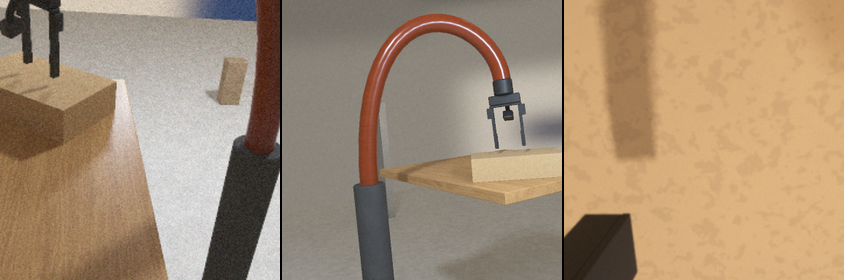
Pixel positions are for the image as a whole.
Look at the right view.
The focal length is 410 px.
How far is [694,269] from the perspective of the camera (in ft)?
0.388

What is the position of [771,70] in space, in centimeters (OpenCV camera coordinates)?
(1.6, -1.6, 9.5)

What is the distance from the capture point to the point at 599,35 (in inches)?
3.84

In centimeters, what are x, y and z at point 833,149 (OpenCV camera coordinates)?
(3.2, 0.3, 10.0)

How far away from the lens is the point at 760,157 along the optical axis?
0.340 feet

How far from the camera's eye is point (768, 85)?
3.80 inches

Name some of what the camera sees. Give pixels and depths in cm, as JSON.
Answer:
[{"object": "box", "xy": [772, 115], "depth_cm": 9.9}]

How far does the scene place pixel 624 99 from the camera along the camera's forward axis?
0.103 meters

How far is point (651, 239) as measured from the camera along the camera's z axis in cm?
11.6

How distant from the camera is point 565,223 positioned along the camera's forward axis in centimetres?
11.8

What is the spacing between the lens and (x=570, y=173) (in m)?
0.112
